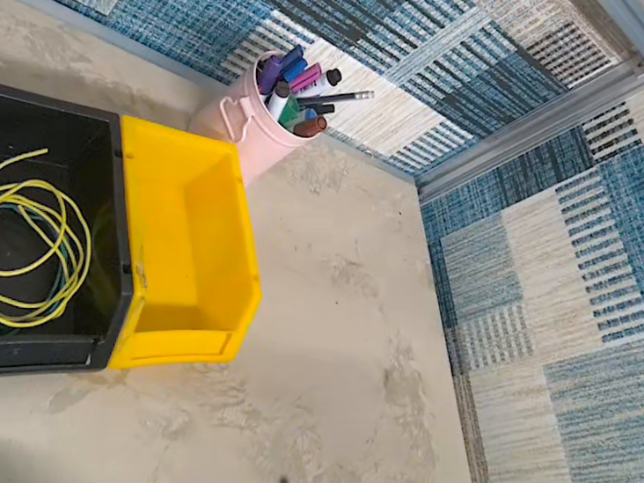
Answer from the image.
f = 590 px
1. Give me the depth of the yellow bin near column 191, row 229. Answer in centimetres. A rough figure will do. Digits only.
58
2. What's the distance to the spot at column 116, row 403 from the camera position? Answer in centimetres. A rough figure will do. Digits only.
47
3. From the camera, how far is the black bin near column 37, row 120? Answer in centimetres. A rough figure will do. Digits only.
43
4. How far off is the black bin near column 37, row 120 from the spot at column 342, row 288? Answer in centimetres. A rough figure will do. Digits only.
40
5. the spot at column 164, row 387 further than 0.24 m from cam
Yes.
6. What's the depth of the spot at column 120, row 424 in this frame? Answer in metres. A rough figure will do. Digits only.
0.47
